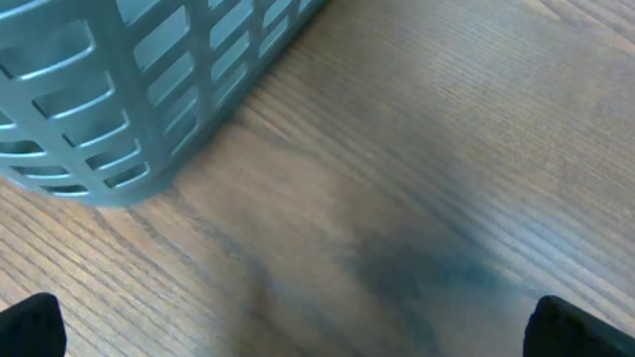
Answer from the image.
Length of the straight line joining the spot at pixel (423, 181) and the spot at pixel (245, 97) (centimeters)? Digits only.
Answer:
10.9
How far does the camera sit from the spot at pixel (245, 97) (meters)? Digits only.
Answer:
0.275
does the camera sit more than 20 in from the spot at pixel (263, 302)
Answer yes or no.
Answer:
no
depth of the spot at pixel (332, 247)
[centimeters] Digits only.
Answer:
24.5
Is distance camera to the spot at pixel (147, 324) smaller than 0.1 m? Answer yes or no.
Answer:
no
